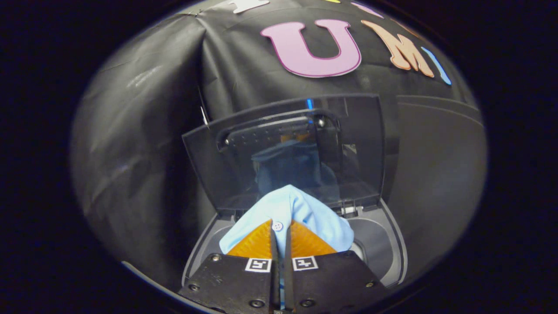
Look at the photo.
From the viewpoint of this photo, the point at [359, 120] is 17.3 cm away.
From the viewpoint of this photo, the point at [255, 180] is 23.1 cm away.
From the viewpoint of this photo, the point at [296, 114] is 18.0 cm away.
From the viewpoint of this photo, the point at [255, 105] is 42.2 cm away.
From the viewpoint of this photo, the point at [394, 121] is 35.6 cm away.
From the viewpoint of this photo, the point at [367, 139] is 18.1 cm away.
